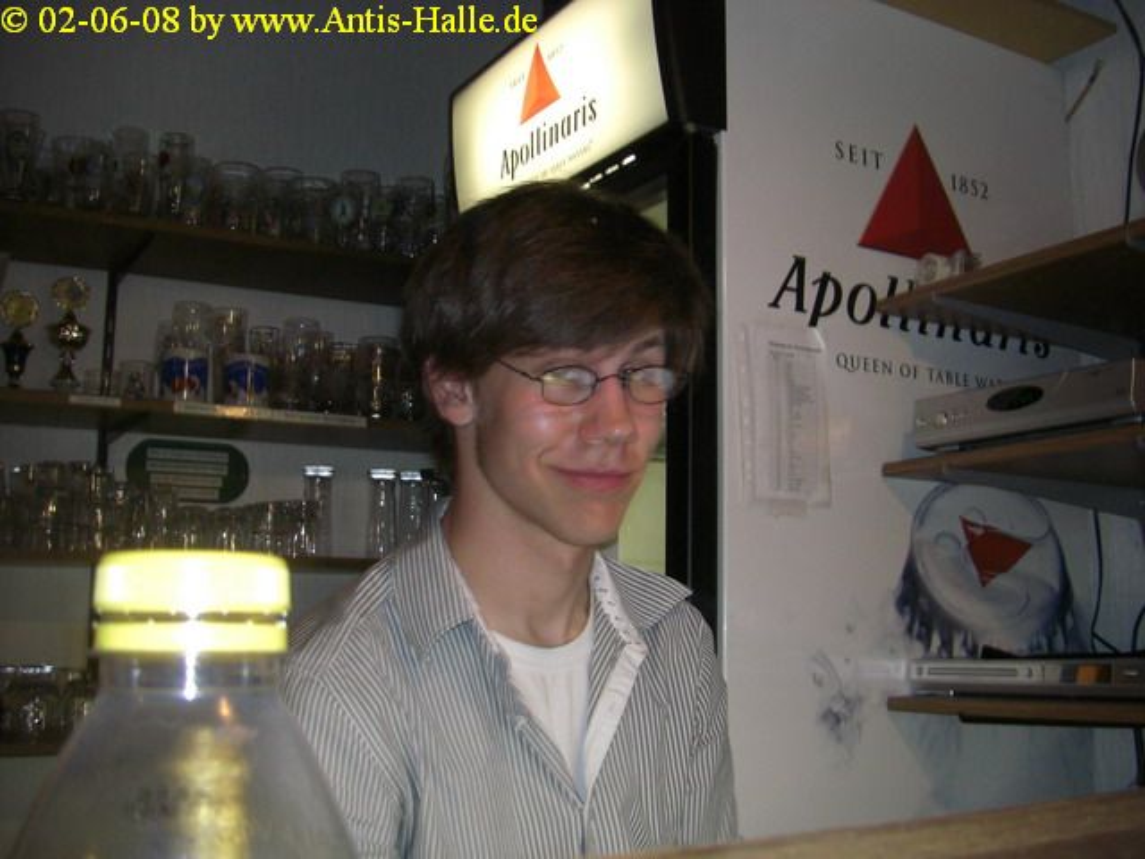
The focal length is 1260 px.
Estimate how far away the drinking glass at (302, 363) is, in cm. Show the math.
Endpoints: (303, 317), (293, 409)
True size ≈ 16.4 cm
Size in the image = √((303 - 293)² + (409 - 317)²) = 93 px
Depth = focal length × true size / size in the image = 1260 × 16.4 / 93 = 222.2 cm
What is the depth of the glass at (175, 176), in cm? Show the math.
Endpoints: (179, 132), (167, 218)
True size ≈ 14.6 cm
Size in the image = √((179 - 167)² + (218 - 132)²) = 87 px
Depth = focal length × true size / size in the image = 1260 × 14.6 / 87 = 211.4 cm
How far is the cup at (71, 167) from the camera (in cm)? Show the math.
Endpoints: (73, 134), (73, 208)
True size ≈ 11.8 cm
Size in the image = 208 - 134 = 74 px
Depth = focal length × true size / size in the image = 1260 × 11.8 / 74 = 200.9 cm
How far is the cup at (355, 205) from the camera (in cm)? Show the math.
Endpoints: (361, 169), (351, 247)
True size ≈ 14.1 cm
Size in the image = √((361 - 351)² + (247 - 169)²) = 79 px
Depth = focal length × true size / size in the image = 1260 × 14.1 / 79 = 224.9 cm
